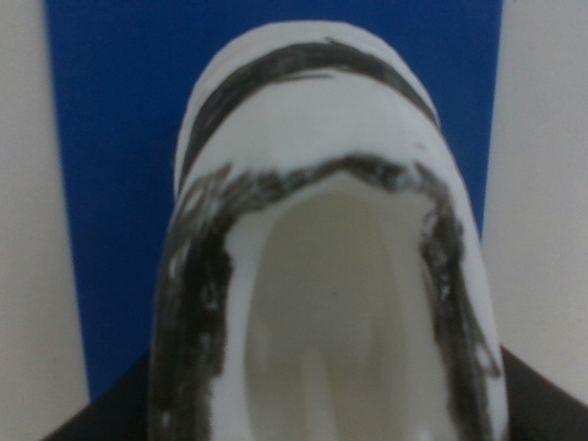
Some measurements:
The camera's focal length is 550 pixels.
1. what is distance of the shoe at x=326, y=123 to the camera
8.3 centimeters
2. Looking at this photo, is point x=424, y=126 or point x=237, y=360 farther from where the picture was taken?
Point x=424, y=126
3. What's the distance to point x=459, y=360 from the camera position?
9.4 centimeters
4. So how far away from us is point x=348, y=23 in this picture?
12.8 centimeters
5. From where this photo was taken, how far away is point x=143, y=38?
12.9 centimeters
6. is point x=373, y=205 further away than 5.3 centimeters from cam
Yes
